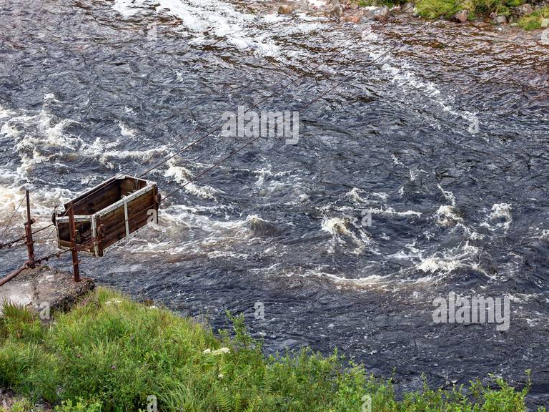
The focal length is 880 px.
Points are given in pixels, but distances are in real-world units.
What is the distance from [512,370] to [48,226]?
8449 mm

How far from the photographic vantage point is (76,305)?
1562 cm

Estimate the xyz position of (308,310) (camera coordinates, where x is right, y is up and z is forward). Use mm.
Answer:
(615, -1898, 16129)

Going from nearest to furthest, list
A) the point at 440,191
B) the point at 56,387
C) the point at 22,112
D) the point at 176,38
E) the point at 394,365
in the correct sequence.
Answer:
the point at 56,387
the point at 394,365
the point at 440,191
the point at 22,112
the point at 176,38

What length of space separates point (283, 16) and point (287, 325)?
1664cm

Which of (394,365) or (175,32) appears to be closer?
(394,365)

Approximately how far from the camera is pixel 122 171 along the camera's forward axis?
21085 mm

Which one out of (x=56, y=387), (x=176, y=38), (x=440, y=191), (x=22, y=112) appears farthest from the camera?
(x=176, y=38)

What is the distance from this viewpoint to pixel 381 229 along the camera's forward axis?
1850 centimetres

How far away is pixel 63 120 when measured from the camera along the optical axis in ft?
77.6

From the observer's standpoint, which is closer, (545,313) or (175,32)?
(545,313)

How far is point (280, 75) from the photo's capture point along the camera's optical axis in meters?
25.8

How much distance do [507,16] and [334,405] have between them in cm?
1977

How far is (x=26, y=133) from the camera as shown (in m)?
23.0

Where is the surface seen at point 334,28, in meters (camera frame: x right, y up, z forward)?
(1.97, 5.87, 28.86)

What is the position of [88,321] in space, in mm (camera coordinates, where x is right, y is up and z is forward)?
(-3029, -1873, 14379)

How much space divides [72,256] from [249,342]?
376cm

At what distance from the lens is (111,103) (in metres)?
24.6

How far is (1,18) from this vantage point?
3068cm

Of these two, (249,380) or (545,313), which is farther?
(545,313)

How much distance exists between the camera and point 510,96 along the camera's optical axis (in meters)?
24.0

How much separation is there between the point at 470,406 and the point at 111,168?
39.0 feet

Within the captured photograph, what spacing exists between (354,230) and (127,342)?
6717mm
